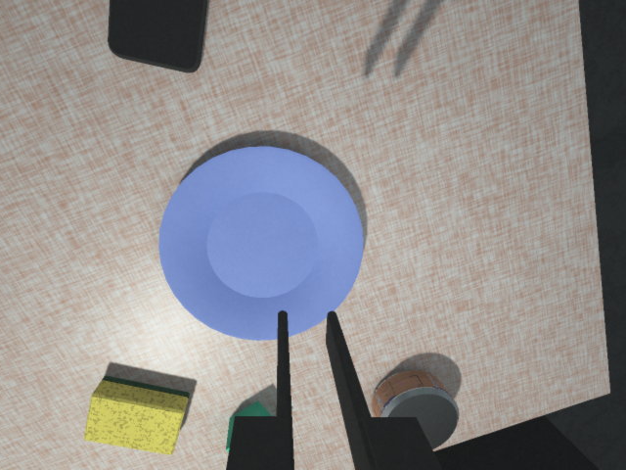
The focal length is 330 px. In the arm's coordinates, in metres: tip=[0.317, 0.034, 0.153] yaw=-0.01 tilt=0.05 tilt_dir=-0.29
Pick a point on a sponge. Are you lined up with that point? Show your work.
Sponge: pixel (135, 415)
Spot straight below the gripper: (284, 230)
Gap right in the picture ≈ -0.146 m
Gap up in the picture ≈ -0.183 m
Picture right, in the arm's axes = (cos(yaw), sin(yaw)) = (cos(-0.01), sin(-0.01)) = (1.000, -0.010)
Picture up, in the arm's axes = (-sin(yaw), cos(yaw)) = (0.010, 1.000)
Move = gap right × picture right + gap up × picture up = -0.146 × (1.000, -0.010) + (-0.183) × (0.010, 1.000) = (-0.148, -0.182) m
Goal = tip + move = (0.317, 0.034) + (-0.148, -0.182) = (0.169, -0.148) m
Distance to move = √((-0.148)² + (-0.182)²) = 0.235 m
Lined up (within 0.02 m)? 0.235 ≥ 0.02, so no
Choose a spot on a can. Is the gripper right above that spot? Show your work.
Can: pixel (419, 402)
Spot straight below the gripper: (284, 230)
Gap right in the picture ≈ 0.138 m
Gap up in the picture ≈ -0.174 m
Picture right, in the arm's axes = (cos(yaw), sin(yaw)) = (cos(-0.01), sin(-0.01)) = (1.000, -0.010)
Picture up, in the arm's axes = (-sin(yaw), cos(yaw)) = (0.010, 1.000)
Move = gap right × picture right + gap up × picture up = 0.138 × (1.000, -0.010) + (-0.174) × (0.010, 1.000) = (0.136, -0.175) m
Goal = tip + move = (0.317, 0.034) + (0.136, -0.175) = (0.453, -0.141) m
Distance to move = √(0.136² + (-0.175)²) = 0.222 m
Lined up (within 0.02 m)? 0.222 ≥ 0.02, so no
